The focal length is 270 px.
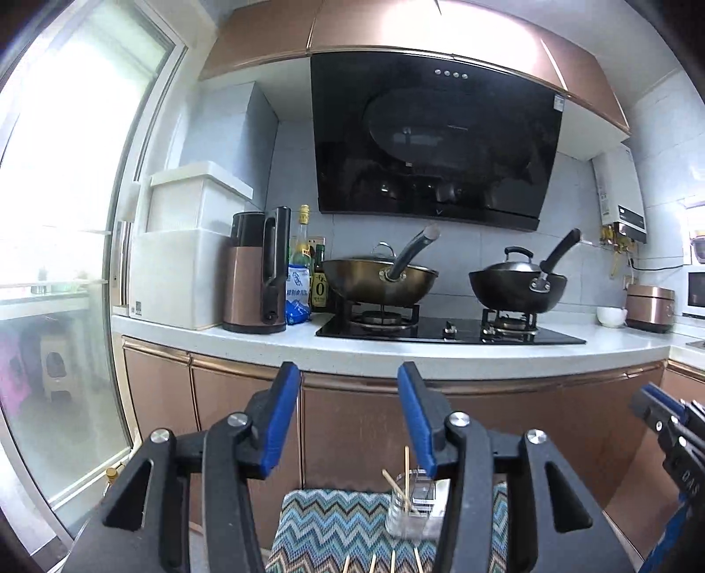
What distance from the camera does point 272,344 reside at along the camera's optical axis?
1.565ft

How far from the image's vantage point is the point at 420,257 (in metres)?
1.020

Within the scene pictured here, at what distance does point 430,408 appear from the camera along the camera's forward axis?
0.086m

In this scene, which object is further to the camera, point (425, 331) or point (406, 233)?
point (406, 233)

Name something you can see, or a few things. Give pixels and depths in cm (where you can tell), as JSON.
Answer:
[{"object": "zigzag cloth", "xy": [334, 525], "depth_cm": 38.0}, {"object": "bottle label", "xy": [319, 289], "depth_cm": 95.9}, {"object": "clear holder", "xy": [412, 515]}, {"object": "glass door", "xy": [57, 263]}, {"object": "chopsticks", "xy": [393, 563]}]

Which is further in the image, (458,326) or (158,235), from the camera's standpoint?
(458,326)

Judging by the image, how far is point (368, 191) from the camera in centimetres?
92.9

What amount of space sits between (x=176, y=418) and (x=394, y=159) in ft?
3.300

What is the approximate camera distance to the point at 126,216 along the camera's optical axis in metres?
0.525

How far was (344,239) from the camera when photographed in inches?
41.12

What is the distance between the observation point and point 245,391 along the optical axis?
0.497 m

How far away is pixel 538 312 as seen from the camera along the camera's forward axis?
2.100 ft

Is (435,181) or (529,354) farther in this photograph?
(435,181)

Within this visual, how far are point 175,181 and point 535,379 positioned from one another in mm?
908

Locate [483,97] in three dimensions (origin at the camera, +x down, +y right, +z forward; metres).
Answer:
(-0.631, 0.423, 0.603)

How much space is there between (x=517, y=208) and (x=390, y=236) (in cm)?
53.3

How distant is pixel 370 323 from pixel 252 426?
0.662 metres

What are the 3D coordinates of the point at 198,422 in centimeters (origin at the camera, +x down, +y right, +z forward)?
(29.7, -35.5, 51.8)
